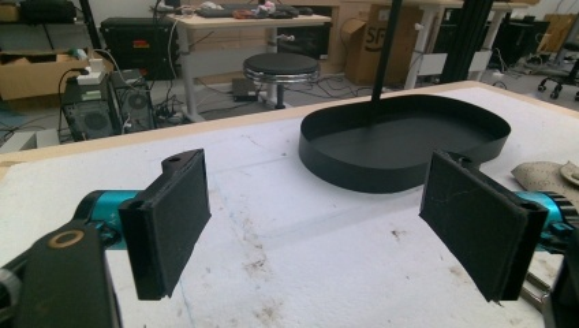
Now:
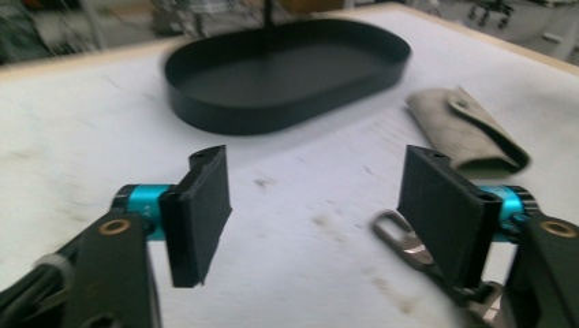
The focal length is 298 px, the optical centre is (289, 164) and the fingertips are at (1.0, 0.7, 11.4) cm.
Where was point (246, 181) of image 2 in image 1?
[383, 230]
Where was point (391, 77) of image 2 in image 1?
[493, 150]
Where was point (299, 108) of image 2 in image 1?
[418, 172]
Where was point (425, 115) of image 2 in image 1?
[537, 186]
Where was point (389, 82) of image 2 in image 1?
[492, 155]
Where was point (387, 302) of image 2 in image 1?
out of view
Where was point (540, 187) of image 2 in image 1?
out of view
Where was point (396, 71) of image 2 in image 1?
[498, 145]
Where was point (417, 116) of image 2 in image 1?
[527, 186]
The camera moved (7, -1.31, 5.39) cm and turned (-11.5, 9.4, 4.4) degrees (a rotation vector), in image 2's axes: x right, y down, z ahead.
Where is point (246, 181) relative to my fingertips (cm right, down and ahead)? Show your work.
Match in image 1: (383, 230)
Lens distortion: small
Corrected for the turn = (383, 230) rotated by (11.5, -9.4, -4.4) degrees = (332, 163)
Shift in x = 332 - 246 = 86 px
Pixels from centre = 332 - 289 = 43 px
Depth = (focal length * move right - pixels from centre * move ahead) / shift = (298 * 7 - 43 * 5.39) / 86 = (2086 - 231.77) / 86 = 1854.23 / 86 = 21.6 cm
Right of the camera = (x - centre x) * depth / focal length = (246 - 289) * 21.6 / 298 = -3.1 cm
Down from the camera = (y - centre y) * depth / focal length = (181 - 164) * 21.6 / 298 = 1.2 cm
From the fingertips = (right, down, depth) - fingertips = (-3.1, 1.2, 21.6) - (1.0, 0.7, 11.4) = (-4.1, 0.5, 10.2) cm
Would closing now pinch that exact spot? no
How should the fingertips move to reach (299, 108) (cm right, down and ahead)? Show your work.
Match in image 1: (418, 172)
Lens distortion: small
Corrected for the turn = (418, 172) rotated by (11.5, -9.4, -4.4) degrees = (363, 105)
Shift in x = 363 - 299 = 64 px
Pixels from centre = 363 - 289 = 74 px
Depth = (focal length * move right - pixels from centre * move ahead) / shift = (298 * 7 - 74 * 5.39) / 64 = (2086 - 398.86) / 64 = 1687.14 / 64 = 26.4 cm
Right of the camera = (x - centre x) * depth / focal length = (299 - 289) * 26.4 / 298 = 0.9 cm
Down from the camera = (y - centre y) * depth / focal length = (108 - 164) * 26.4 / 298 = -5.0 cm
From the fingertips = (right, down, depth) - fingertips = (0.9, -5.0, 26.4) - (1.0, 0.7, 11.4) = (-0.1, -5.7, 15.0) cm
Would closing now pinch that exact spot? no
